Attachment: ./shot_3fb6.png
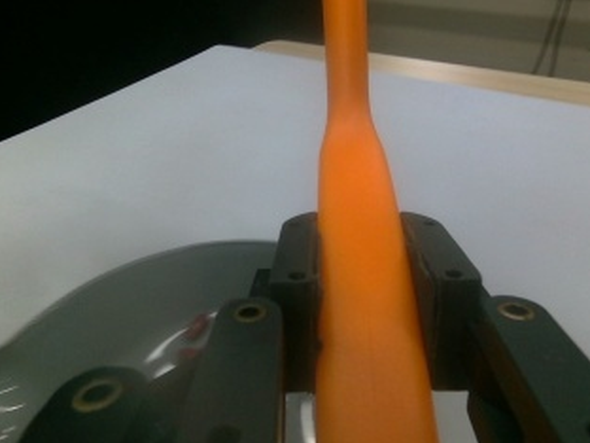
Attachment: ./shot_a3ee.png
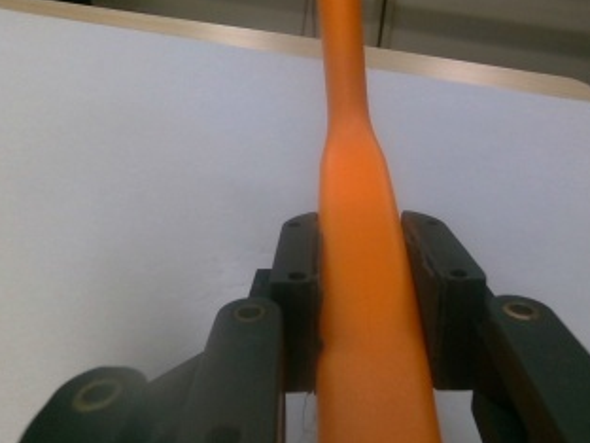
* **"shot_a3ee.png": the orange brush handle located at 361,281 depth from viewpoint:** 8.6cm
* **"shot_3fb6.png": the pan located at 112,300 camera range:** 18.7cm
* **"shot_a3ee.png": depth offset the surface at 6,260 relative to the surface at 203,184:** -3.9cm
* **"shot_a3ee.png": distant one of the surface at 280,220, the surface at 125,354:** the surface at 280,220
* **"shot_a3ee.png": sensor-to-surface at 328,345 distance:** 7.9cm
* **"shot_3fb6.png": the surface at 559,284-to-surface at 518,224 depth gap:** 3.5cm
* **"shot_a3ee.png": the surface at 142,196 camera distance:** 22.1cm
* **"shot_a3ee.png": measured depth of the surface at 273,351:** 6.2cm
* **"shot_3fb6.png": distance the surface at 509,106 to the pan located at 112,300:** 32.0cm
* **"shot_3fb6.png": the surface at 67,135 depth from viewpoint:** 40.2cm
